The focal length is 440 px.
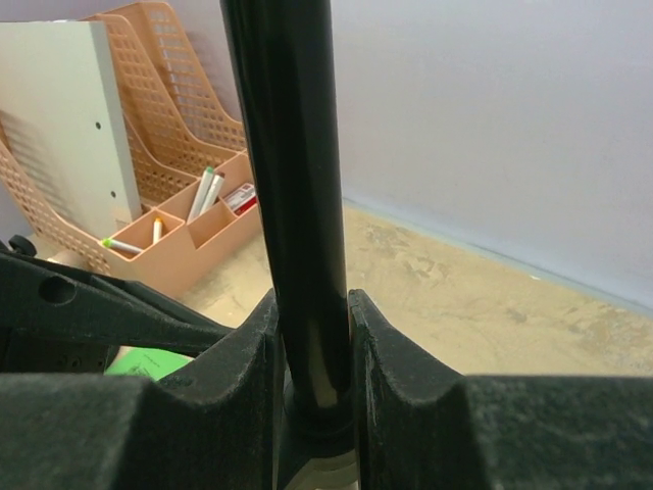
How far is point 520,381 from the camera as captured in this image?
34 mm

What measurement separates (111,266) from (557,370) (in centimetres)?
51.3

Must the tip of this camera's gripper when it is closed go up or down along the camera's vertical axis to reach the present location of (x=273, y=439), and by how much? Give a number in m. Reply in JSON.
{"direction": "down", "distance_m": 0.029}

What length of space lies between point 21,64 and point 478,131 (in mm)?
555

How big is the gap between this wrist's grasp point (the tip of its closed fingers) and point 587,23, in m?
0.404

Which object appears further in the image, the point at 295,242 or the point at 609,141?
the point at 609,141

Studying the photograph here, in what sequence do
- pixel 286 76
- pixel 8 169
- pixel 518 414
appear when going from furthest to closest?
pixel 8 169 → pixel 286 76 → pixel 518 414

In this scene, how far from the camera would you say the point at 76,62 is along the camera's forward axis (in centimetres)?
49.2

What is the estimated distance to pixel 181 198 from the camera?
1.959 feet

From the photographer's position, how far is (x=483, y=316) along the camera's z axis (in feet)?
1.598

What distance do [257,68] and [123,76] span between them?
75.2 cm

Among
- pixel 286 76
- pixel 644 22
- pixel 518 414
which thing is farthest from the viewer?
pixel 644 22

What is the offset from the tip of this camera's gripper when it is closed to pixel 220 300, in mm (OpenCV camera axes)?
(-129, 52, 403)

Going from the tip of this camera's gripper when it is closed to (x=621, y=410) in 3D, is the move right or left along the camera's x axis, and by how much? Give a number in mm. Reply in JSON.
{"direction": "right", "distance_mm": 25}

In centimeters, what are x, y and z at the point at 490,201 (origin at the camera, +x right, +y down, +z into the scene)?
(20.4, -5.4, 55.5)

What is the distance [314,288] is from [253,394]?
1.29 inches

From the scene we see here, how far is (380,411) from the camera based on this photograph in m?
0.070

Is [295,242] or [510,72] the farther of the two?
[510,72]

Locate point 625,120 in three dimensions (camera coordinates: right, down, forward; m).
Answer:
(0.282, -0.116, 0.417)

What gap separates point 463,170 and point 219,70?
446 mm

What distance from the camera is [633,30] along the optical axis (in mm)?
379

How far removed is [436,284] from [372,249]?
0.102m

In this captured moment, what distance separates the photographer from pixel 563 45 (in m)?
0.417

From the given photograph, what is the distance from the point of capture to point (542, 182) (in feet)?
1.639

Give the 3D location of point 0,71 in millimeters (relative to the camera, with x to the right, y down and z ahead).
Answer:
(-418, -222, 561)

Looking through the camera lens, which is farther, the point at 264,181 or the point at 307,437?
the point at 307,437

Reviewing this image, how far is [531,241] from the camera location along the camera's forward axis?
1.795ft
